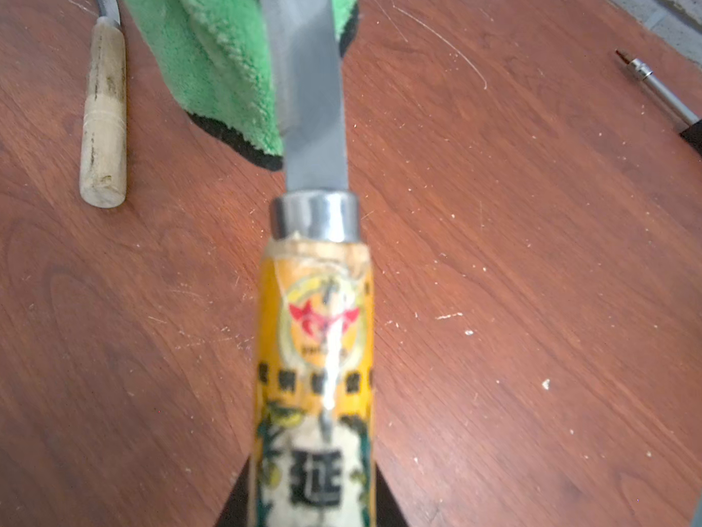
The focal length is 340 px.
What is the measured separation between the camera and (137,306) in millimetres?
182

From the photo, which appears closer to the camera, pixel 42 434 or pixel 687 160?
pixel 42 434

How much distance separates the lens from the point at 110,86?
7.95 inches

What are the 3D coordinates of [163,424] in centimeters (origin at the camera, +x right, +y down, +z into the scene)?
(-9.6, 7.7, 16.7)

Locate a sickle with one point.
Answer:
(313, 283)

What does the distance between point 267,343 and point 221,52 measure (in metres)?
0.083

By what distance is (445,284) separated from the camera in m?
0.241

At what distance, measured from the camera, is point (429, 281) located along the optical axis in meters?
0.238

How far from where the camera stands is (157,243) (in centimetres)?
19.7

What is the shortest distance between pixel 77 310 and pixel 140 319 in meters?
0.034

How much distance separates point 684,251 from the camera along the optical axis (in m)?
0.311

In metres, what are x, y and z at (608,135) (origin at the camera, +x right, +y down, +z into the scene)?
(0.231, -0.109, 0.342)

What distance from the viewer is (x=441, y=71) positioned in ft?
1.041

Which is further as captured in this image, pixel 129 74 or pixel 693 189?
pixel 693 189

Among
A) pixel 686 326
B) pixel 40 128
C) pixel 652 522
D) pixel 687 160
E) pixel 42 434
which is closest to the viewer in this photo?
pixel 42 434

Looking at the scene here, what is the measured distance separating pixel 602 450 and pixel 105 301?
0.998 feet

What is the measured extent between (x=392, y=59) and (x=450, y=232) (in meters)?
0.158

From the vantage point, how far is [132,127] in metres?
0.218
